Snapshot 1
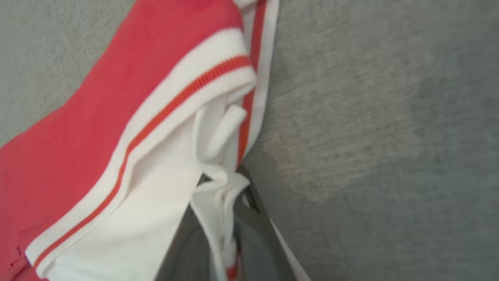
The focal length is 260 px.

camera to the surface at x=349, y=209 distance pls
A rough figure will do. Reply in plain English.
It's about 8 cm away.
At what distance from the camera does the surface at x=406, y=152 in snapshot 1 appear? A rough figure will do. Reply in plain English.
That's 7 cm.
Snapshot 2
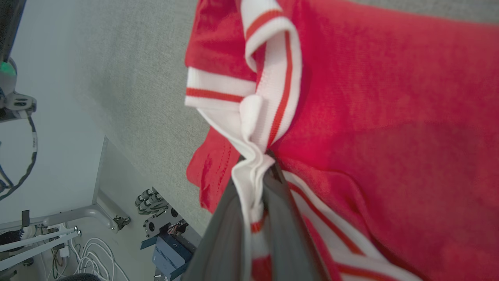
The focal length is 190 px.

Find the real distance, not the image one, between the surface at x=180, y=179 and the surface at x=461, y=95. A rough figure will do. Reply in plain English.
I'd say 20 cm.
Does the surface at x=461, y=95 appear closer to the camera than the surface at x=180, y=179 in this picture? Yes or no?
yes
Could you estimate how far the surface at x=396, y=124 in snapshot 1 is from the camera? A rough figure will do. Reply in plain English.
About 7 cm.
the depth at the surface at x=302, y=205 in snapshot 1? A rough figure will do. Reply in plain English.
9 cm.
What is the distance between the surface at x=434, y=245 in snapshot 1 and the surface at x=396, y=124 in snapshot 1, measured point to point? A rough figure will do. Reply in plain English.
~3 cm
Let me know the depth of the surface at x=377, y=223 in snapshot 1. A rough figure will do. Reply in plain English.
Roughly 8 cm.
